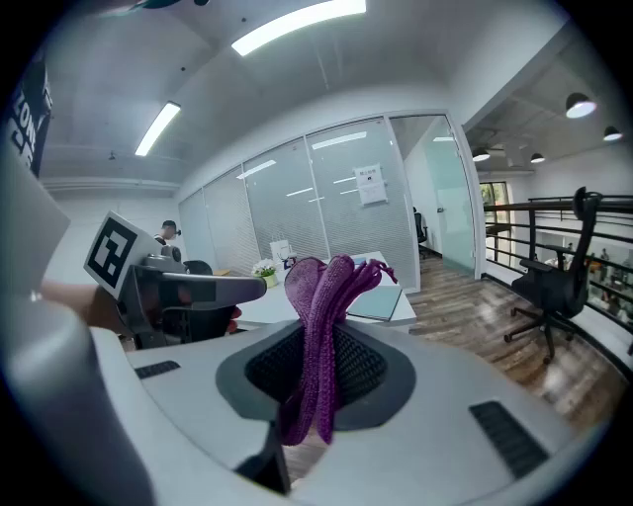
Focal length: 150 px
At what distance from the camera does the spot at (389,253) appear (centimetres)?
Along the camera's viewing axis, the spot at (389,253) is 187.1 centimetres out.
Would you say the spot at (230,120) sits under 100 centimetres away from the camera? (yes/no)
no
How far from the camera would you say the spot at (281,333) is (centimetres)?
The depth of the spot at (281,333) is 8.2 centimetres.
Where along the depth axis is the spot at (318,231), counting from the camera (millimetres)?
Relative to the camera, the spot at (318,231) sits at a depth of 2052 millimetres.
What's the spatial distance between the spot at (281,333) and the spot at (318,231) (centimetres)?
Measured point to point, the spot at (281,333) and the spot at (318,231) are 199.1 centimetres apart.
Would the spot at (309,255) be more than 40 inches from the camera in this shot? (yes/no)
yes
